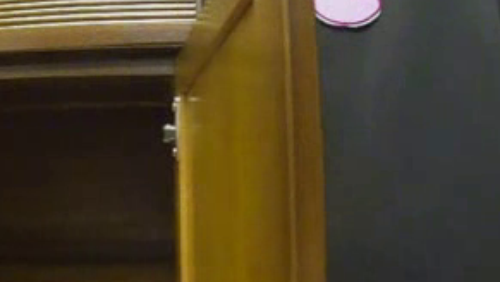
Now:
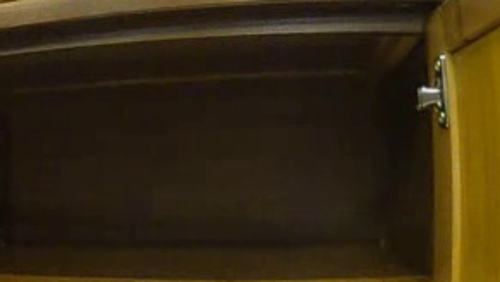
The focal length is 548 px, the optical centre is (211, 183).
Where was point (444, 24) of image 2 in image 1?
[181, 70]
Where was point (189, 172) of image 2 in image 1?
[10, 192]
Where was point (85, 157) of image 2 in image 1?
out of view
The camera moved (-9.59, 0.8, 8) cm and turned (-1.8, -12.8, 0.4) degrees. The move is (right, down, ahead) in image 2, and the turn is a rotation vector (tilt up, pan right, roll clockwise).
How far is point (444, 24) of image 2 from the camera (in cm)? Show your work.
In image 1: (181, 70)
Lens distortion: too large to triangulate
Depth ≈ 36.8 cm
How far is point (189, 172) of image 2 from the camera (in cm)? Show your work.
In image 1: (10, 192)
Lens distortion: too large to triangulate
Depth ≈ 79.2 cm
